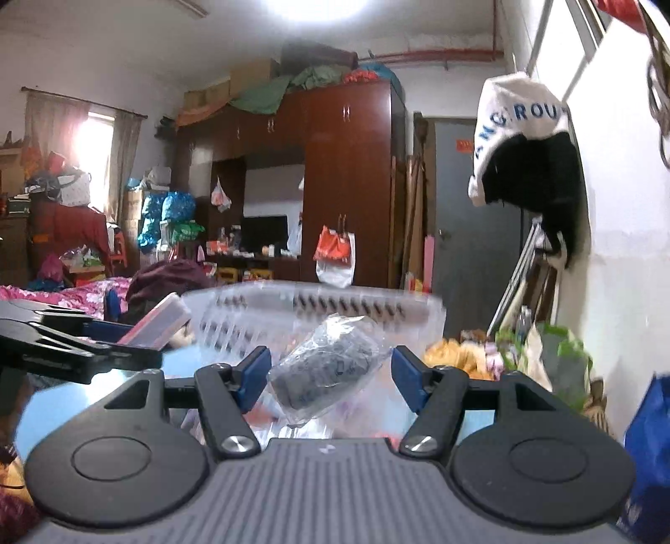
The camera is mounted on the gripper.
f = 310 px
The picture puts the spot at (313, 249) at a depth of 262 centimeters.
The distance from the camera to the spot at (208, 156) is 304 centimeters.
As for the spot at (307, 401) and the spot at (271, 207), the farther away is the spot at (271, 207).
